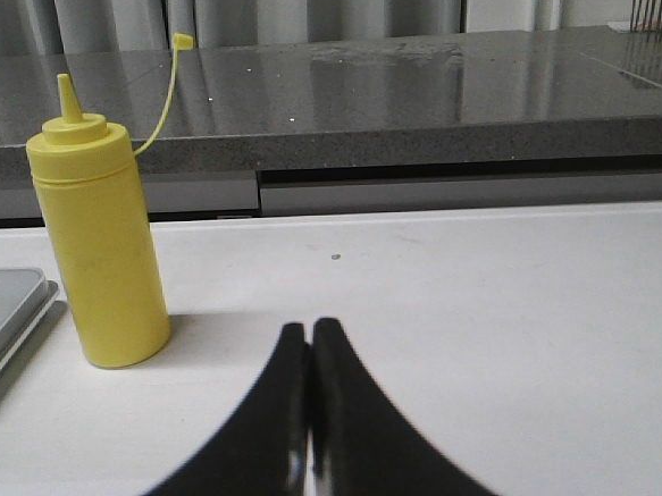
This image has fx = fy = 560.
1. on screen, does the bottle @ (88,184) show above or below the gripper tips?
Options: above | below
above
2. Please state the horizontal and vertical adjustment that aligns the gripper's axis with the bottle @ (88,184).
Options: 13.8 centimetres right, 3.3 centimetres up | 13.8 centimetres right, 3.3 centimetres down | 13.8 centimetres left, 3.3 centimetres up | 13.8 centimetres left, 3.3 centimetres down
13.8 centimetres left, 3.3 centimetres down
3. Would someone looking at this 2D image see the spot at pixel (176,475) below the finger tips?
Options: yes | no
yes
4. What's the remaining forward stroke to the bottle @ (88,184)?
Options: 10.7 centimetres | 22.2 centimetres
22.2 centimetres
